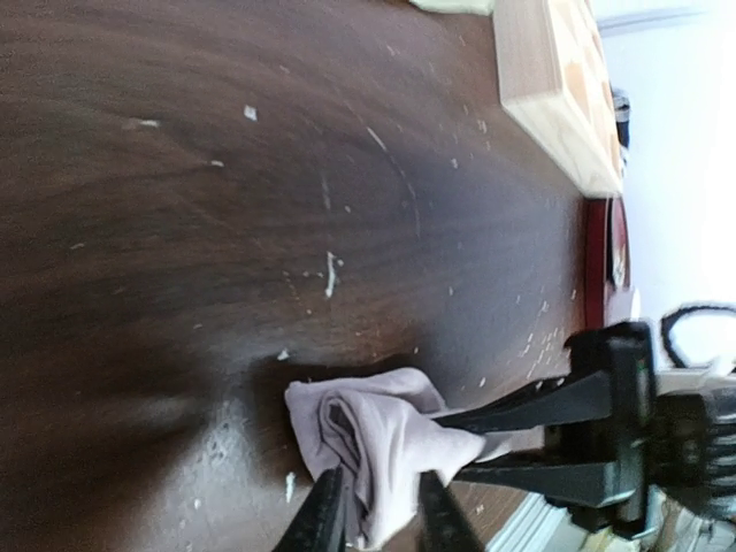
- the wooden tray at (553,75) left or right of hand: right
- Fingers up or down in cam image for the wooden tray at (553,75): up
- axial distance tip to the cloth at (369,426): 0.8 in
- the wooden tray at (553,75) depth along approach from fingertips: 7.9 in
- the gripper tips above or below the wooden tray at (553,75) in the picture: below
